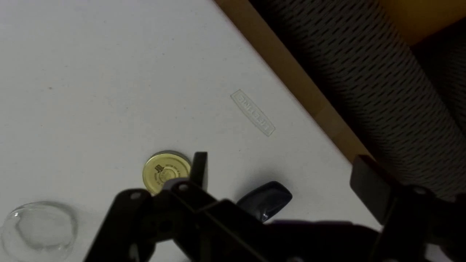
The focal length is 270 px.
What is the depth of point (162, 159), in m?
0.355
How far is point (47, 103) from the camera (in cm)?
32.5
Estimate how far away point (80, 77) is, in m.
0.321
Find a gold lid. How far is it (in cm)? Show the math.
Pixel: (167, 166)
Endpoints: (143, 180), (185, 157)
Span in pixels = √((185 − 143)² + (180 − 157)²) = 48 px
True span ≈ 6.6 cm
Distance from the camera = focal length × true span / span in pixels = 270 × 6.6 / 48 = 37.1 cm
